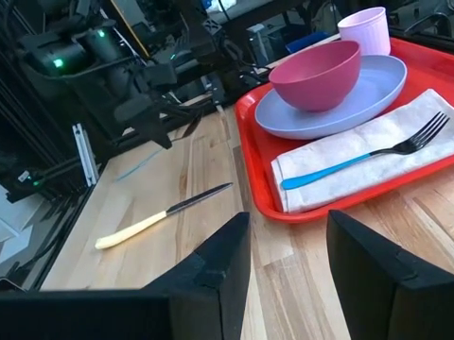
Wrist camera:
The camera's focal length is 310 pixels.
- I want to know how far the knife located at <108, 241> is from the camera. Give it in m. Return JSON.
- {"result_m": 0.441}
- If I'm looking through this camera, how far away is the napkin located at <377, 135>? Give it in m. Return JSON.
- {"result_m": 0.394}
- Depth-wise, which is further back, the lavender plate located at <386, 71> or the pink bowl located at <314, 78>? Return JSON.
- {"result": "lavender plate"}
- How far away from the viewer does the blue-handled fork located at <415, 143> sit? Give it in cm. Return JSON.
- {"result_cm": 35.3}
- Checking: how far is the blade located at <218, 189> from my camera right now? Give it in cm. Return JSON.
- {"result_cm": 46.1}
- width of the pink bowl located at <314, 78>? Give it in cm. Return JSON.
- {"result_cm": 12.7}
